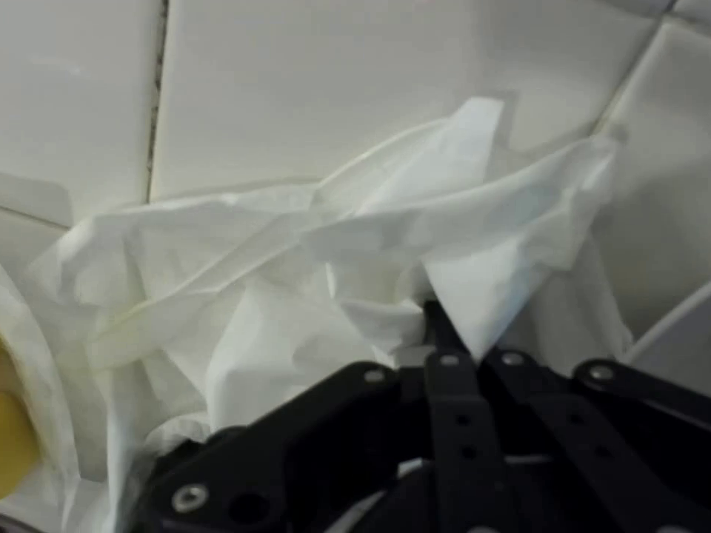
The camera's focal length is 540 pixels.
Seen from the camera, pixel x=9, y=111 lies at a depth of 151 mm.
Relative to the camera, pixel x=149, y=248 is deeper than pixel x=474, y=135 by 29 mm.
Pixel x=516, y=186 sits 143 mm from the camera.
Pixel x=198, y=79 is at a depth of 140 mm.
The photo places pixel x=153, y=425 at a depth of 208 mm.
